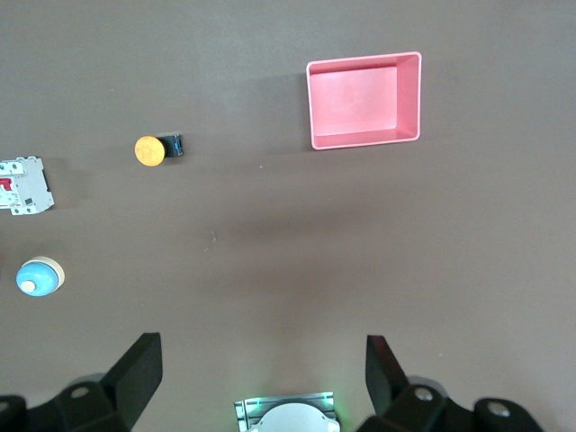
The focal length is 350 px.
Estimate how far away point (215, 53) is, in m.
0.485
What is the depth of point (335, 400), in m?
0.696
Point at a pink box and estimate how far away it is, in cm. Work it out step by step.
Position in the image: (363, 98)
Endpoints: (310, 106), (419, 95)
Apparent size = sqrt((419 - 310)**2 + (106 - 95)**2) = 110 px
True size ~ 15.2 cm
Depth = focal length * true size / apparent size = 350 * 15.2 / 110 = 48.4 cm
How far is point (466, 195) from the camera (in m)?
0.566
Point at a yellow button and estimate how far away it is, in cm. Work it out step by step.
Position in the image: (148, 148)
Endpoints: (135, 151), (165, 151)
Apparent size = 165 - 135 = 30 px
True size ~ 3.9 cm
Depth = focal length * true size / apparent size = 350 * 3.9 / 30 = 45.5 cm
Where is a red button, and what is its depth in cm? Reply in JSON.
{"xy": [4, 182], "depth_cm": 47.1}
